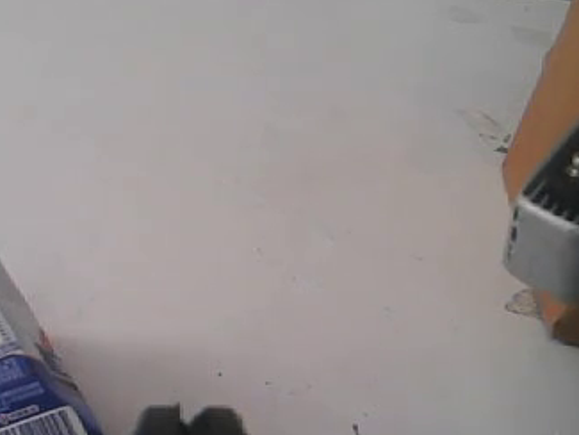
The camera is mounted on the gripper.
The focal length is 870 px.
(1) How far is the point at (480, 4) from me, looking through this camera?
Solution: 29.4 in.
(2) Determine whether the point at (59, 22) is positioned farther from the camera than the point at (220, 387).
Solution: Yes.
(3) Between the point at (50, 138) and the point at (364, 434), what's closest to the camera?
Solution: The point at (364, 434).
(4) At what distance from the camera does the point at (446, 307) appear?
Solution: 16.0 in.
(5) What depth does the camera see the point at (200, 107) at?
Solution: 20.1 in.
(6) How far is the point at (364, 434) away from the point at (446, 307)?
Solution: 3.7 in.
(7) what is distance between the point at (220, 387) and the point at (50, 138)
Solution: 7.4 in.
